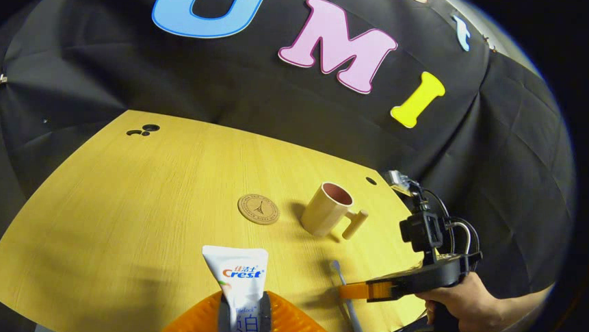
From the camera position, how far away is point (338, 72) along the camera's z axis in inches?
26.30

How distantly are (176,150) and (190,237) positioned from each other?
306 mm

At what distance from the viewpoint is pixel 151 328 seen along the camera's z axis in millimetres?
146

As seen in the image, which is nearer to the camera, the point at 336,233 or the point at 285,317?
the point at 285,317

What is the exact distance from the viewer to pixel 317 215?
43.9 centimetres

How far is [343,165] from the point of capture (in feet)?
2.98

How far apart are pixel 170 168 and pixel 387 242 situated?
0.61 metres

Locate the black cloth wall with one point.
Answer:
(84,50)

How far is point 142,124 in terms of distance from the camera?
55.3cm

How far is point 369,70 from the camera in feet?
2.22

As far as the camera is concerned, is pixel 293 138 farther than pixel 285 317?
Yes

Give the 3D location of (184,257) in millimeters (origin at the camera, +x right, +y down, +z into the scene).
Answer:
(-160, 152, 267)

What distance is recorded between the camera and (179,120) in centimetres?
67.3

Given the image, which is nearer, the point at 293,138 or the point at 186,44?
the point at 186,44

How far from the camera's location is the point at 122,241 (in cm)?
23.1

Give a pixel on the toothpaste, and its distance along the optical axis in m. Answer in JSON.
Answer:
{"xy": [239, 289], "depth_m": 0.106}

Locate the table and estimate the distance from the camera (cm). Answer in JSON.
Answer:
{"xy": [119, 221], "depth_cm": 25.7}

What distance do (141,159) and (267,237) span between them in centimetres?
35.4

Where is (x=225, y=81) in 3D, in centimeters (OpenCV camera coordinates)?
(-19.8, -30.8, 62.1)

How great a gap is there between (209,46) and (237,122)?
1.055 ft
